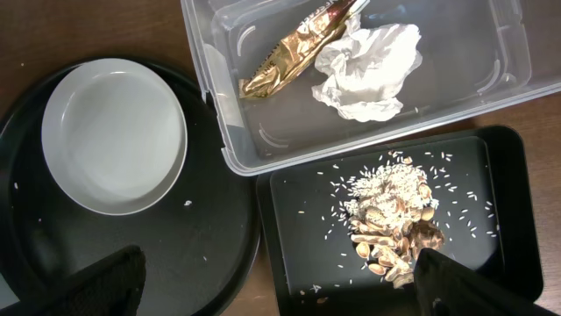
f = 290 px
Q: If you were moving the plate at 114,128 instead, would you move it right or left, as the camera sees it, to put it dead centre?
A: Right
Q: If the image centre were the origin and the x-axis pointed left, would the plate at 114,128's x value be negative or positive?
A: Positive
